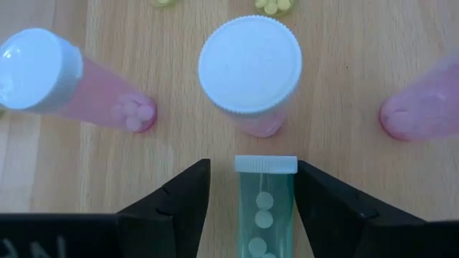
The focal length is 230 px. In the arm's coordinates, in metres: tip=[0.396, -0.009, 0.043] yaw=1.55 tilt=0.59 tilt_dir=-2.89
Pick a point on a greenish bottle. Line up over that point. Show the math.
Greenish bottle: pixel (265, 208)
Spot straight below the gripper: (253, 171)
Error right in the picture ≈ 0.005 m
Error up in the picture ≈ -0.015 m
Picture right, in the arm's axes = (cos(yaw), sin(yaw)) = (cos(1.55), sin(1.55)) = (0.021, 1.000)
Picture up, in the arm's axes = (-sin(yaw), cos(yaw)) = (-1.000, 0.021)
Move = error right · picture right + error up · picture up = 0.005 · (0.021, 1.000) + (-0.015) · (-1.000, 0.021) = (0.015, 0.005) m
New position = tip + move = (0.396, -0.009) + (0.015, 0.005) = (0.411, -0.004) m
Distance to move = √(0.015² + 0.005²) = 0.016 m
Lined up to begin with (within 0.02 m)? 0.016 < 0.02, so yes
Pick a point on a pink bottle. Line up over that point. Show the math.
Pink bottle: pixel (250, 72)
Spot straight below the gripper: (253, 171)
Error right in the picture ≈ 0.006 m
Error up in the picture ≈ 0.021 m
Picture right, in the arm's axes = (cos(yaw), sin(yaw)) = (cos(1.55), sin(1.55)) = (0.021, 1.000)
Picture up, in the arm's axes = (-sin(yaw), cos(yaw)) = (-1.000, 0.021)
Move = error right · picture right + error up · picture up = 0.006 · (0.021, 1.000) + 0.021 · (-1.000, 0.021) = (-0.021, 0.006) m
New position = tip + move = (0.396, -0.009) + (-0.021, 0.006) = (0.375, -0.003) m
Distance to move = √((-0.021)² + 0.006²) = 0.022 m
Lined up to begin with (within 0.02 m)? 0.022 ≥ 0.02, so no
